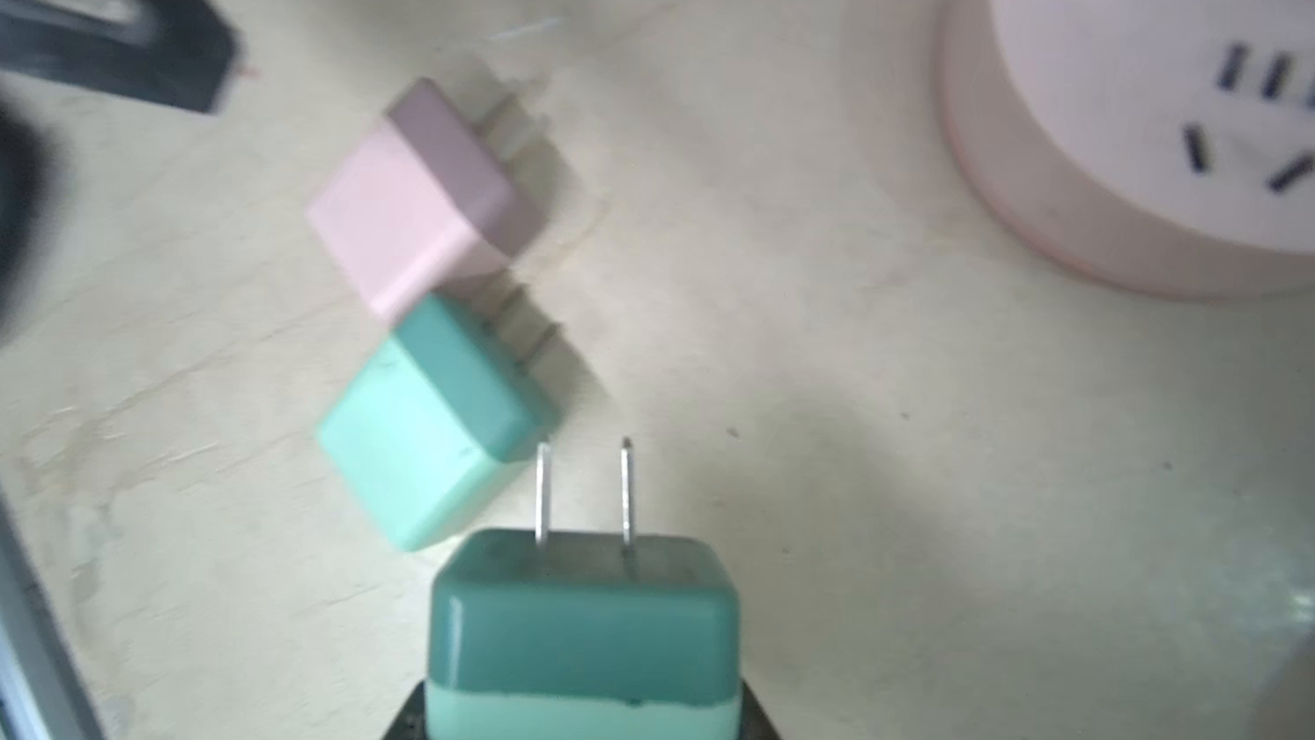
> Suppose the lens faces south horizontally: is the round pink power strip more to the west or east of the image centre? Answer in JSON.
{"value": "west"}
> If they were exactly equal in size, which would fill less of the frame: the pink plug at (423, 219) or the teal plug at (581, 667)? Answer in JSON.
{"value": "the pink plug"}
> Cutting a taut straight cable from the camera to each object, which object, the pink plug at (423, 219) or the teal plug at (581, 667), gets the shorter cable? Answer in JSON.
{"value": "the teal plug"}
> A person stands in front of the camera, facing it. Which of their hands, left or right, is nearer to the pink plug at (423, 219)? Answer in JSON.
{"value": "right"}
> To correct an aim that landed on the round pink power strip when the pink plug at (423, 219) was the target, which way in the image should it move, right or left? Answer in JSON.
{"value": "left"}
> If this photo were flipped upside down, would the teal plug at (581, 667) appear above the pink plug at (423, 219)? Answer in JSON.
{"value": "yes"}
